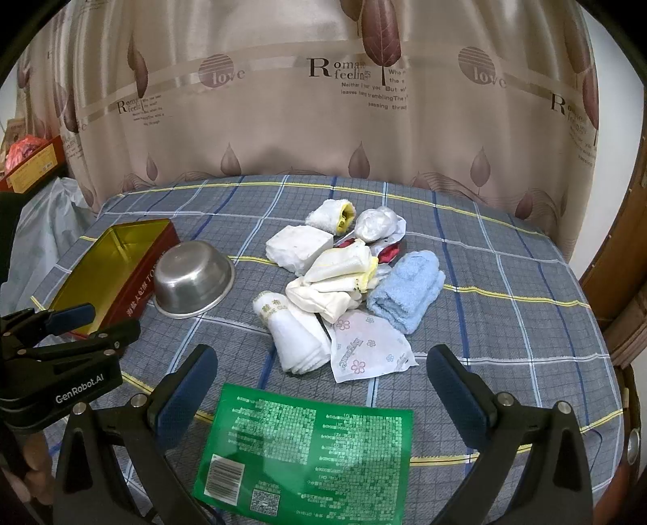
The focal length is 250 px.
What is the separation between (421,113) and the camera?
0.370 metres

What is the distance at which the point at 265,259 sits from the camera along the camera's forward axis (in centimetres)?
34.4

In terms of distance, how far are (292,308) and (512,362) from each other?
0.266 meters

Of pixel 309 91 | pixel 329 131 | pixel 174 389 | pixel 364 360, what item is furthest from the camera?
pixel 329 131

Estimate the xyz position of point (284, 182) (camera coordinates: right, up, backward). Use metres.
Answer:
(-0.078, 0.188, -0.485)

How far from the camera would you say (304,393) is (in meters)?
0.211

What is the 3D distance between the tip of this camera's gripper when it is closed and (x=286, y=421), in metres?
0.063

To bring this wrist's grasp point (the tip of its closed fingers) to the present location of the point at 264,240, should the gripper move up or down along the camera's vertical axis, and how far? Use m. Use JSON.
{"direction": "up", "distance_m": 0.087}

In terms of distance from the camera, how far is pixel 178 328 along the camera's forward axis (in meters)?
0.258

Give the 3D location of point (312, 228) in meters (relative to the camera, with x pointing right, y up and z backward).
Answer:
(-0.014, 0.065, -0.353)

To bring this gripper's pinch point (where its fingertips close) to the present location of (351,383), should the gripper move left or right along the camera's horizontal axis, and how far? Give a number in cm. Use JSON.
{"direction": "right", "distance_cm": 2.6}

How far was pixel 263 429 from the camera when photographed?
0.132 m

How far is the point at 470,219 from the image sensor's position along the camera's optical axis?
16.77 inches

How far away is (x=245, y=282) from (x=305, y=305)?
11.0 centimetres

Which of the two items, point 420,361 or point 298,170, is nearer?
point 420,361

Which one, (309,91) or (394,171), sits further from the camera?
(394,171)

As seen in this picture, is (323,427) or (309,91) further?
(309,91)

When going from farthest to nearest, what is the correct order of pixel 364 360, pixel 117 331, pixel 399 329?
pixel 399 329, pixel 364 360, pixel 117 331

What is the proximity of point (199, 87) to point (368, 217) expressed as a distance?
451 mm

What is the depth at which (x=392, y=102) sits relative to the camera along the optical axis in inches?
13.04

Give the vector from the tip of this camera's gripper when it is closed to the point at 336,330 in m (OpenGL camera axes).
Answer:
(0.013, -0.020, -0.115)

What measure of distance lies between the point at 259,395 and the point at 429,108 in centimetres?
51.0

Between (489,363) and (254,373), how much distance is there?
0.254 meters

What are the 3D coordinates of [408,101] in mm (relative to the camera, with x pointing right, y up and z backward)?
(152, 305, -344)

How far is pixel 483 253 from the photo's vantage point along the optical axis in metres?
0.358

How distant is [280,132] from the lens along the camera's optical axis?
1.451ft

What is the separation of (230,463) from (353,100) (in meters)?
0.522
